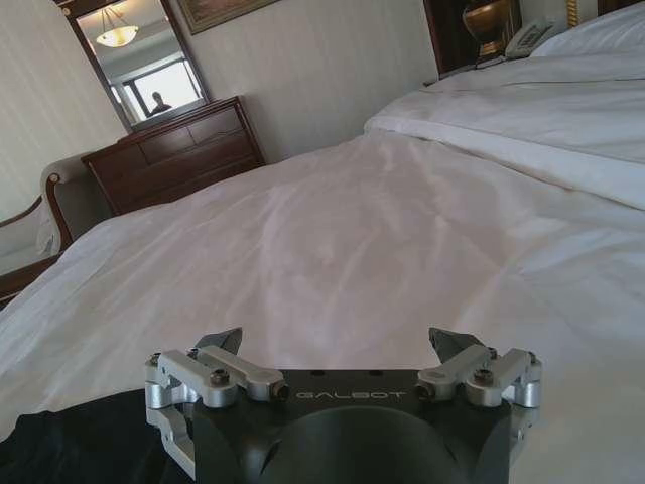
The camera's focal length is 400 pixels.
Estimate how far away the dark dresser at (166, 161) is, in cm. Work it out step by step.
Actual span ≈ 112.5 cm
Edge pixels: (101, 187), (250, 128)
Span in the image = √((250 − 101)² + (187 − 128)²) = 160 px
Depth = focal length × actual span / span in the image = 400 × 112.5 / 160 = 281.2 cm
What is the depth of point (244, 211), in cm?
89.3
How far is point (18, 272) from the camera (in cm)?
142.3
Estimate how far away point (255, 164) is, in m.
2.831
